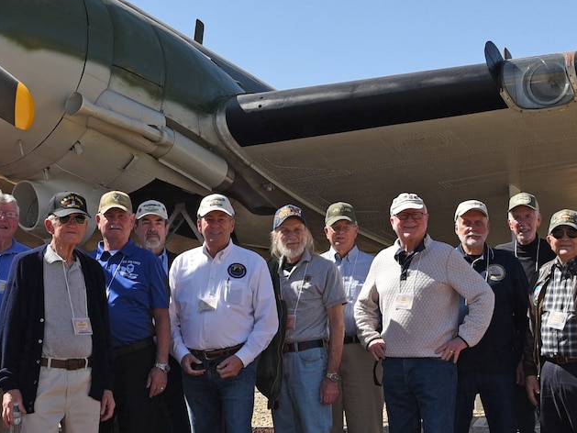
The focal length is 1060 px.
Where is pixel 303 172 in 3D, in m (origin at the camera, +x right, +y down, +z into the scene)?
(0.12, -0.40, 9.82)

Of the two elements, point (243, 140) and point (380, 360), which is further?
point (243, 140)

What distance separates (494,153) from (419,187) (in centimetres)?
99

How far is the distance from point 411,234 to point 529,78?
9.50ft

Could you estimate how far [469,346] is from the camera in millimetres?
5990

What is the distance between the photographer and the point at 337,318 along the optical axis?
600 cm

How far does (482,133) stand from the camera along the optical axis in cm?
918

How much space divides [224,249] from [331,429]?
1.18 meters

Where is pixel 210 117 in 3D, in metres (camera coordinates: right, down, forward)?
(-0.68, -0.85, 9.03)

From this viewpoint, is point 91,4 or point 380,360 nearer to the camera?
point 380,360

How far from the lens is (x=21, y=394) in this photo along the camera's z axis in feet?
16.5

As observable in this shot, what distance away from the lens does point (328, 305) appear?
19.9 feet

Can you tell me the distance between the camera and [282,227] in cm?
633

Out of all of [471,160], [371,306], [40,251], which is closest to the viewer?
[40,251]

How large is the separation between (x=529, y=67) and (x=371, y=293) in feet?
10.1

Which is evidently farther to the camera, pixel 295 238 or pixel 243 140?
pixel 243 140

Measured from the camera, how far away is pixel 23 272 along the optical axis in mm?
5121

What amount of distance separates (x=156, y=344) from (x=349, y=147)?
4069 mm

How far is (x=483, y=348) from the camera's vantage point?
6.38 meters

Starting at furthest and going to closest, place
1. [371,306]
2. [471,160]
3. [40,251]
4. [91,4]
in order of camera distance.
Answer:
1. [471,160]
2. [91,4]
3. [371,306]
4. [40,251]

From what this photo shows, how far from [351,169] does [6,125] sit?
11.4ft

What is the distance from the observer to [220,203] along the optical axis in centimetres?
594

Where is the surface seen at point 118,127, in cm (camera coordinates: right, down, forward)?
(-132, -69, 810)
